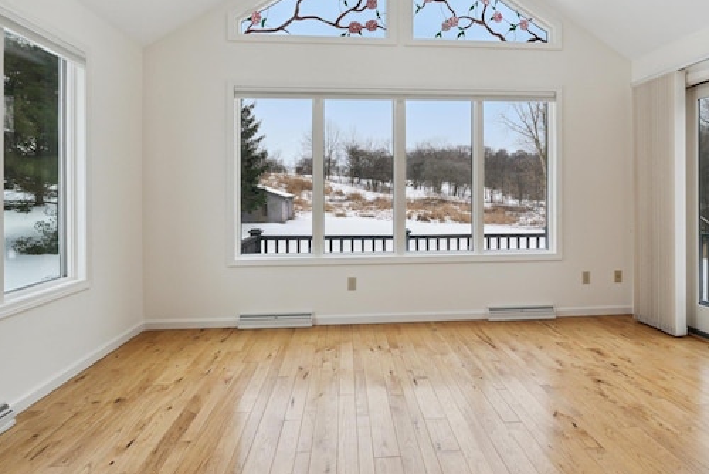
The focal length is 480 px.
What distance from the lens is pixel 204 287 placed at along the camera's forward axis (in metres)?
4.40

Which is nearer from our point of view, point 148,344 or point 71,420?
point 71,420

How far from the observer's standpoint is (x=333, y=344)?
3846mm

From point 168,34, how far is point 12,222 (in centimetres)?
223

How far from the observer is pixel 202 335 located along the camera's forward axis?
13.7 feet

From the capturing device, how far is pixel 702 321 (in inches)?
148

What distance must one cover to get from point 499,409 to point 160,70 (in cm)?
384

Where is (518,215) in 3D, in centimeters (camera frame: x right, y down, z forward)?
(160, -22, 456)

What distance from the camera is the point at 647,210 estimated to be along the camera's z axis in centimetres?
409

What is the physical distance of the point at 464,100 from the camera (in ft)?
14.6

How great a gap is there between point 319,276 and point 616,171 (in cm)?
300

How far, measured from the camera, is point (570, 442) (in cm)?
218

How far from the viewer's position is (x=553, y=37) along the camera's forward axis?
4.38 m

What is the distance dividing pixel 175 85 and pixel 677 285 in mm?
4597

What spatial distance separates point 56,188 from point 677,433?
3854 mm

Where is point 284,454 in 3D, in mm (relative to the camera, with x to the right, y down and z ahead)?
(-303, 957, 2190)

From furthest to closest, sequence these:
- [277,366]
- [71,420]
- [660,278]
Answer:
[660,278] → [277,366] → [71,420]

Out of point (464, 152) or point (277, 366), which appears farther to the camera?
point (464, 152)

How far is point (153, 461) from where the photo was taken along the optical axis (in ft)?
7.16

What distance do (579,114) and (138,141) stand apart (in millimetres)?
4015

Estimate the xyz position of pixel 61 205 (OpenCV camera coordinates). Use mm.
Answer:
(-1939, -219, 3356)

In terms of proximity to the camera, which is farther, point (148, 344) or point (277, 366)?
point (148, 344)

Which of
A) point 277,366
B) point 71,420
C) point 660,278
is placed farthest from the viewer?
point 660,278
